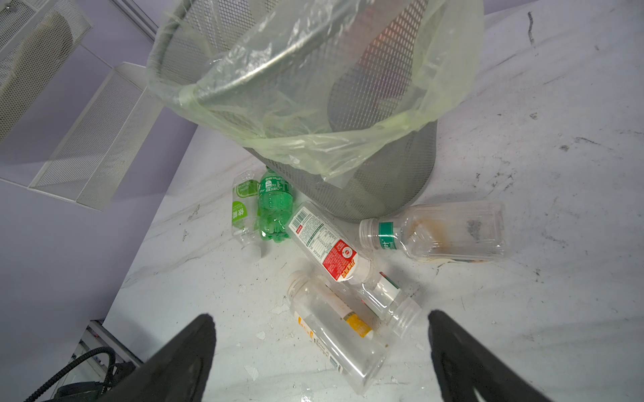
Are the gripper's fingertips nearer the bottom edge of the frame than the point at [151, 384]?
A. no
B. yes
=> A
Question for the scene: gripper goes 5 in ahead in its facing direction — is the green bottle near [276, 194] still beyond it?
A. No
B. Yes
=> B
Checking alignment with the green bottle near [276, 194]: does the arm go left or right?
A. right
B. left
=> B
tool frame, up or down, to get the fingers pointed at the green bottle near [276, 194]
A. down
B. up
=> A
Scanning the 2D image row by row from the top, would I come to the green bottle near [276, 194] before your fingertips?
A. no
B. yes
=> B
